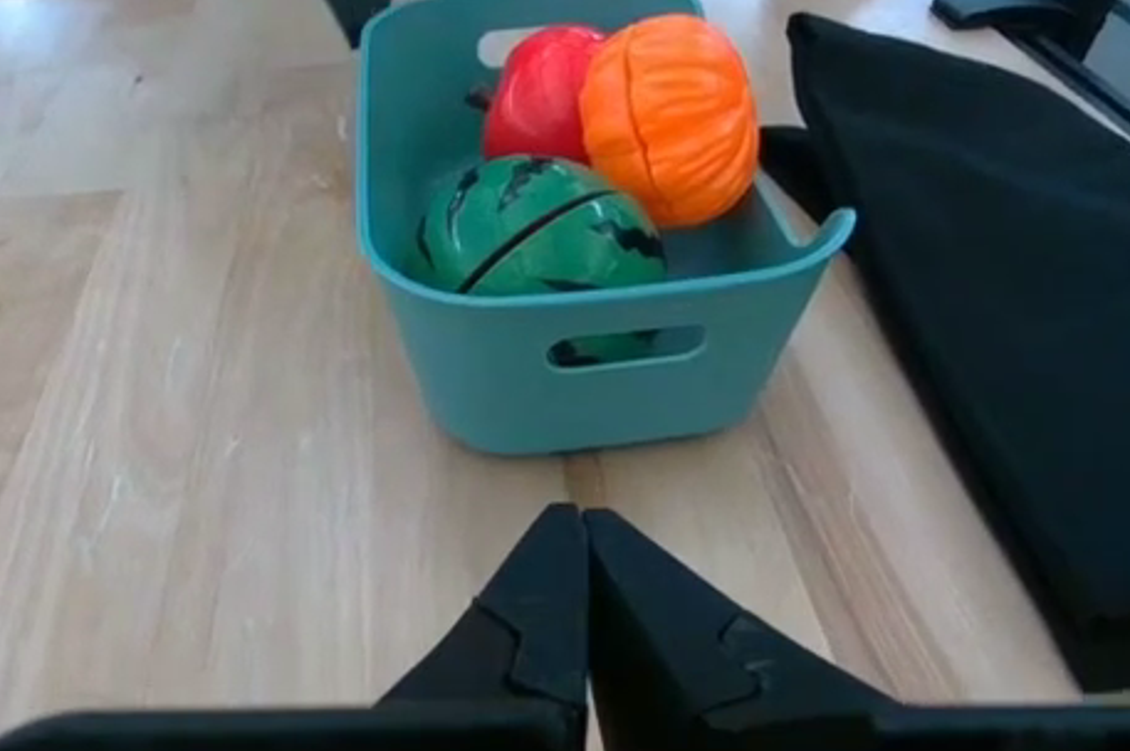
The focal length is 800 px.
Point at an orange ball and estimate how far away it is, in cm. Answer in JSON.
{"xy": [666, 92], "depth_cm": 18.8}
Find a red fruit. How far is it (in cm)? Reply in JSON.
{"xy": [535, 114], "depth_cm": 22.4}
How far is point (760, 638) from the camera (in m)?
0.069
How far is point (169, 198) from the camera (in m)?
0.291
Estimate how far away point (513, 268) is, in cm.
17.3
